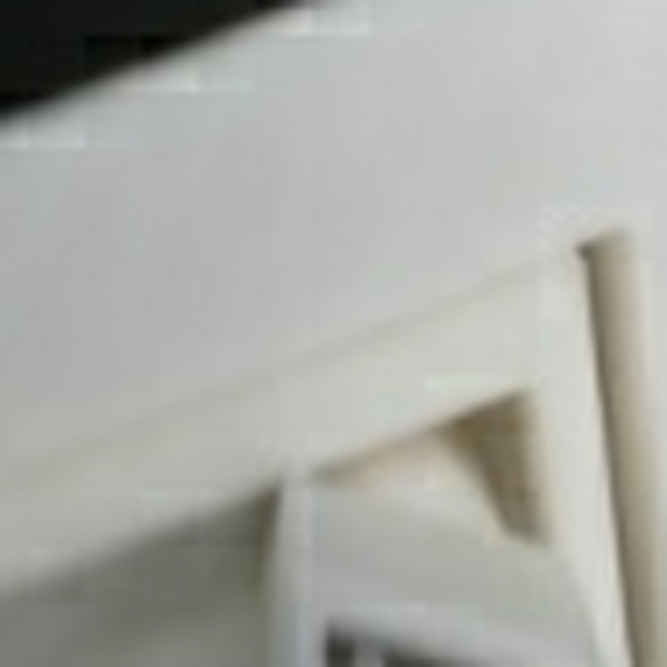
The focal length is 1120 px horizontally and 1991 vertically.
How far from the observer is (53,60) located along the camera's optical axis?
141mm

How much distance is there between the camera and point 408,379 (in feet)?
0.381

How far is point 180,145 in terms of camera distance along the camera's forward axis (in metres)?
0.113

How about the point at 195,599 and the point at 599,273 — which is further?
the point at 195,599

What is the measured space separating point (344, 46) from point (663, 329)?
1.44 inches

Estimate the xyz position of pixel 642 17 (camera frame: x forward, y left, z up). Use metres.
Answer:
(0.111, -0.031, 0.018)

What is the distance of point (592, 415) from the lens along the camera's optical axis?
0.378 ft

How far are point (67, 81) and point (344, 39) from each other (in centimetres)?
4.6

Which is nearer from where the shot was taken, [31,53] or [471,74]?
[471,74]

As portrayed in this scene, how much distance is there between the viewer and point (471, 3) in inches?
4.36

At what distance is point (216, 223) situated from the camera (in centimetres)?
11.4

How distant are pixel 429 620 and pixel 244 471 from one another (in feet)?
0.090

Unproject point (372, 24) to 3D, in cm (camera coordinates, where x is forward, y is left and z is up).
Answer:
(11.1, -0.4, 1.7)

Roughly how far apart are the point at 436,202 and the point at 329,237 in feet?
0.036

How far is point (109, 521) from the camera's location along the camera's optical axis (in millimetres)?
119

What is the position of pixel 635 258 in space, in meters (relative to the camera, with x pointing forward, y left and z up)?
(0.113, -0.031, 0.004)

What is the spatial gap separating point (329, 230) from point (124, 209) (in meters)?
0.021

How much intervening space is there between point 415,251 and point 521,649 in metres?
0.026

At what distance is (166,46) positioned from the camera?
0.141 m

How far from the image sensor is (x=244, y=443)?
0.118 m
